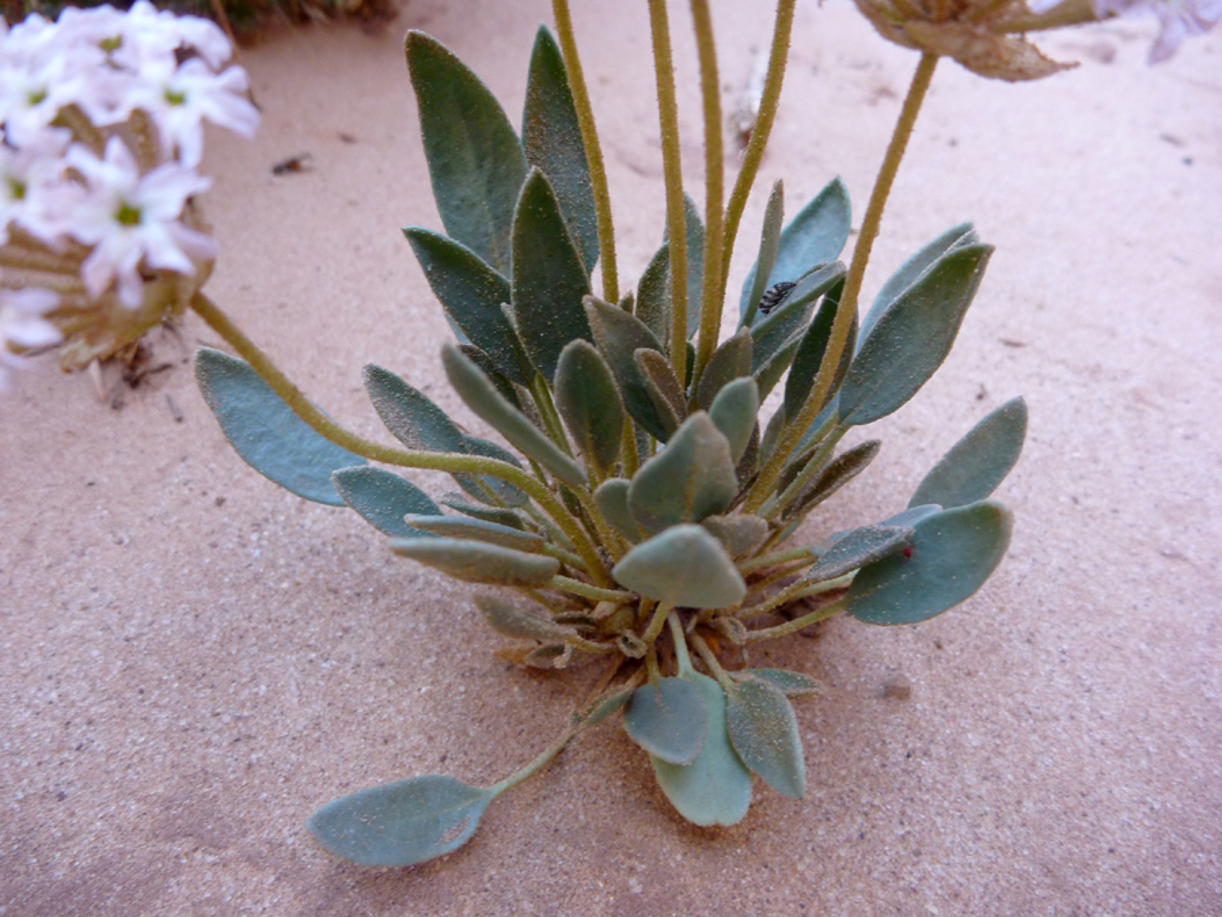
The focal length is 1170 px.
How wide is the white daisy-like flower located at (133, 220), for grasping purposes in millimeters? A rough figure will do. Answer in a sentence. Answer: The width across the white daisy-like flower located at (133, 220) works out to 11 millimeters.
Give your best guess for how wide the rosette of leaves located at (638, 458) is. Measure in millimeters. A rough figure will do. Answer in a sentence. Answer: To fit around the rosette of leaves located at (638, 458), the fingers should spread 96 millimeters.
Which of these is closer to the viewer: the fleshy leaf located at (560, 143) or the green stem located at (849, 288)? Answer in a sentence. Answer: For the fleshy leaf located at (560, 143) versus the green stem located at (849, 288), closer to the camera is the green stem.
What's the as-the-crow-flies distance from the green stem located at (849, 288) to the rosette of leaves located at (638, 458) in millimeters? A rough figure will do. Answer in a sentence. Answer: In the real scene, the green stem located at (849, 288) and the rosette of leaves located at (638, 458) are separated by 37 millimeters, point to point.
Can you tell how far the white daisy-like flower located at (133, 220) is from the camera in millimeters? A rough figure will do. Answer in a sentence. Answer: The range from the camera to the white daisy-like flower located at (133, 220) is 90 millimeters.
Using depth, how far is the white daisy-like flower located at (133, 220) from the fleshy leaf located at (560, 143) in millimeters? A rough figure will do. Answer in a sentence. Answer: Going straight from the white daisy-like flower located at (133, 220) to the fleshy leaf located at (560, 143) covers 58 millimeters.
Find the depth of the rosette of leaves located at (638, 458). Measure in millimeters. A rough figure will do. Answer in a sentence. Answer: The distance between the lens and the rosette of leaves located at (638, 458) is 137 millimeters.
